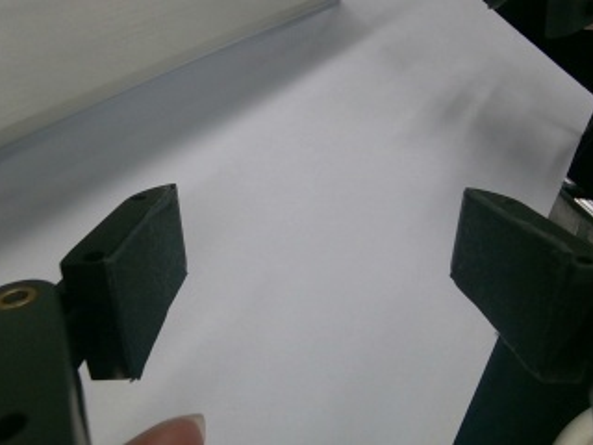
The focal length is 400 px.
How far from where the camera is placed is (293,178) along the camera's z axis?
0.854 ft

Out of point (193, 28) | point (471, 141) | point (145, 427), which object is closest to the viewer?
point (145, 427)

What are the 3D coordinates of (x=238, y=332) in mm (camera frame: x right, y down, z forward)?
(-29, 55, 199)

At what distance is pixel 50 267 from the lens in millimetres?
180

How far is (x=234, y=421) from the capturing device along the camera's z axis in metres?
0.179

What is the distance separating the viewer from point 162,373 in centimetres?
17.7

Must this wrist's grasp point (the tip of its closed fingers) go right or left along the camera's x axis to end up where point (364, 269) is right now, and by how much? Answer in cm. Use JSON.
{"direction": "right", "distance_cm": 3.8}

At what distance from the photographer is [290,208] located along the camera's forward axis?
0.248 meters

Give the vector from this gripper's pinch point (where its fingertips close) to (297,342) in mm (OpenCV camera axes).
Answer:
(-3, 67, 101)

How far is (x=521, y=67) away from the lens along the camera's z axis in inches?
18.42

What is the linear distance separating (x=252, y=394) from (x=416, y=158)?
21.7cm

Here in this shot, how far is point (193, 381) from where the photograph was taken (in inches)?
7.12

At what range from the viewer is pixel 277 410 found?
18.8cm

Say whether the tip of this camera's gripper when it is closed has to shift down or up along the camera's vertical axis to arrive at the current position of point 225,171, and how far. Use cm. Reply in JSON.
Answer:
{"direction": "up", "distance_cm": 2.6}

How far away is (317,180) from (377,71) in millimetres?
147

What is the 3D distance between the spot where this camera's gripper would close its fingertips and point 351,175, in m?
0.180

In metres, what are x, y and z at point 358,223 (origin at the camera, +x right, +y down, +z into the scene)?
(0.040, 0.001, 0.263)

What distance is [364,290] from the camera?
24.0 centimetres

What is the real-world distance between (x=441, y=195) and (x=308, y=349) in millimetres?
169

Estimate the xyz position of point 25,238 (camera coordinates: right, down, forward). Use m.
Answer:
(-0.124, 0.007, 0.182)

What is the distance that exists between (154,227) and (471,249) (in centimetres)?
7.5

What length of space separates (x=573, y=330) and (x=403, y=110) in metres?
0.293

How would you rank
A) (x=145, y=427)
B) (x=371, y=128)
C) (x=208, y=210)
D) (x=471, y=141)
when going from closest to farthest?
(x=145, y=427) → (x=208, y=210) → (x=371, y=128) → (x=471, y=141)

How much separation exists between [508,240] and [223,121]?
0.208 m

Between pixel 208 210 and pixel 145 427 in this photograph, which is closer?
pixel 145 427

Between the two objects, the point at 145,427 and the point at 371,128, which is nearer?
the point at 145,427

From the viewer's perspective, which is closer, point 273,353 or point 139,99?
point 273,353
